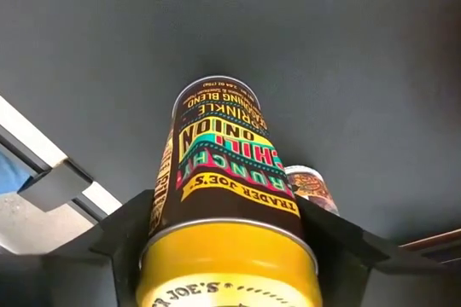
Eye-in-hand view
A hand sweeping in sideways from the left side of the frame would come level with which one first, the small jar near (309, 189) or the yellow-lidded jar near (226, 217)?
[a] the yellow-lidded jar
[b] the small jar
a

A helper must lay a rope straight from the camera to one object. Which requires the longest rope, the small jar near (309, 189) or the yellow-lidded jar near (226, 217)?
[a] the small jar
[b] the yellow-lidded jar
a

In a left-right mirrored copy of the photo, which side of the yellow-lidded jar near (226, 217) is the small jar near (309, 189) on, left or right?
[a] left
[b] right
a

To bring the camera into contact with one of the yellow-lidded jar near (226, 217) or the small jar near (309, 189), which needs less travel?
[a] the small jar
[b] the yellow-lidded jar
b

